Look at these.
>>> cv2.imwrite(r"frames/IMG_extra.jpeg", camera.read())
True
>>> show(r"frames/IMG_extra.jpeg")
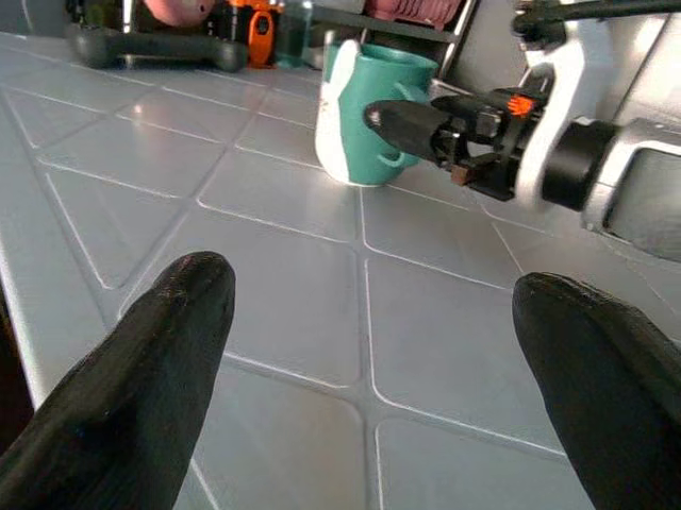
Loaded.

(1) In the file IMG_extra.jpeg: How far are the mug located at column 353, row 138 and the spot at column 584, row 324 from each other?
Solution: 255 mm
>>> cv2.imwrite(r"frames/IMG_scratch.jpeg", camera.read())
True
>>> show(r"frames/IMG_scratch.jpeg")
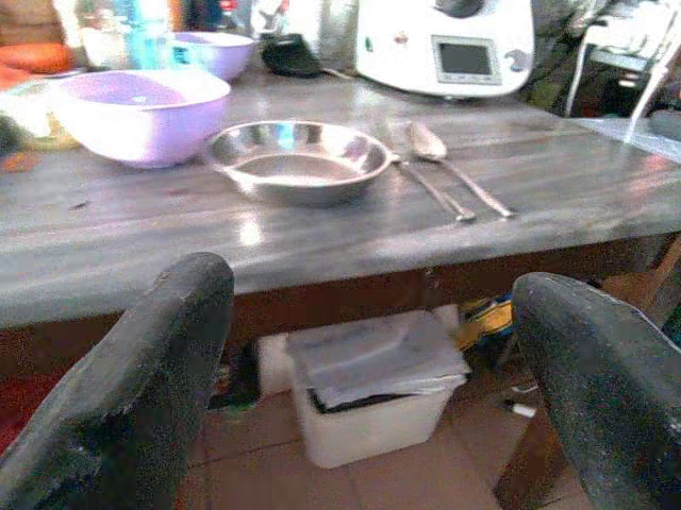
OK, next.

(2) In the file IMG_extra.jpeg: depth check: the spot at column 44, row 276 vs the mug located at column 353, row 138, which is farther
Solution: The mug located at column 353, row 138
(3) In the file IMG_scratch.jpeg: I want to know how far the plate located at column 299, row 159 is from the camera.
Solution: 398 mm
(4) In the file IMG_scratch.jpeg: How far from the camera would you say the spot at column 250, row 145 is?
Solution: 391 mm
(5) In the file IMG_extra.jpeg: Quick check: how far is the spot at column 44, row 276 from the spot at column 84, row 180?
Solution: 96 mm
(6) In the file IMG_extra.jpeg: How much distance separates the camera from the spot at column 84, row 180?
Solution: 258 mm
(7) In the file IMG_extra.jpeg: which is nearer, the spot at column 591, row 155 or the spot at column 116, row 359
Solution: The spot at column 116, row 359
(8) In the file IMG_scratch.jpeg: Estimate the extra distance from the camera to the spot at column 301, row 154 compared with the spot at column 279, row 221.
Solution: 85 mm
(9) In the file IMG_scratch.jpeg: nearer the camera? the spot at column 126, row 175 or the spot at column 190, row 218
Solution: The spot at column 190, row 218
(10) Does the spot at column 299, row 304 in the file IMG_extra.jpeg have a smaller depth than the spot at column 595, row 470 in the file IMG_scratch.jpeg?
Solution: No
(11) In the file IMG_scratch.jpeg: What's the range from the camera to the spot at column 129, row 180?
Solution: 359 mm
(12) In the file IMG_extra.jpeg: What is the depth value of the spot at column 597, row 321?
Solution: 75 mm
